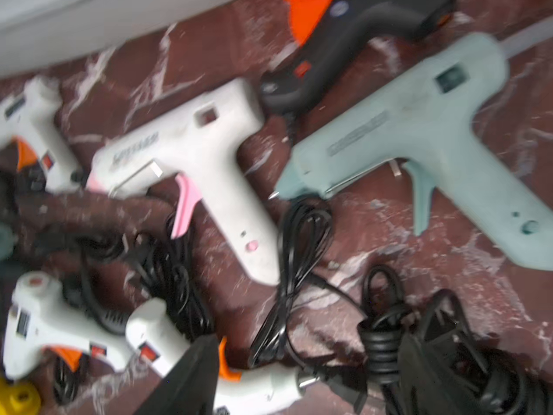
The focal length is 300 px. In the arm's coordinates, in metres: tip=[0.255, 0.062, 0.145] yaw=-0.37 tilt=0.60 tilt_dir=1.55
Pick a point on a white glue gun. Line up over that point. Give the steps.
White glue gun: pixel (20, 120)
Spot straight below the gripper: (349, 272)
Gap right in the image ≈ -0.312 m
Gap up in the image ≈ 0.125 m
Image right, in the arm's axes = (cos(yaw), sin(yaw)) = (cos(-0.37), sin(-0.37)) = (0.932, -0.362)
Image up, in the arm's axes = (-sin(yaw), cos(yaw)) = (0.362, 0.932)
Move = gap right × image right + gap up × image up = -0.312 × (0.932, -0.362) + 0.125 × (0.362, 0.932) = (-0.246, 0.229) m
Target = tip + move = (0.255, 0.062) + (-0.246, 0.229) = (0.009, 0.291) m
Distance to move = √((-0.246)² + 0.229²) = 0.336 m
Lined up before the move (within 0.02 m)? 0.336 ≥ 0.02, so no
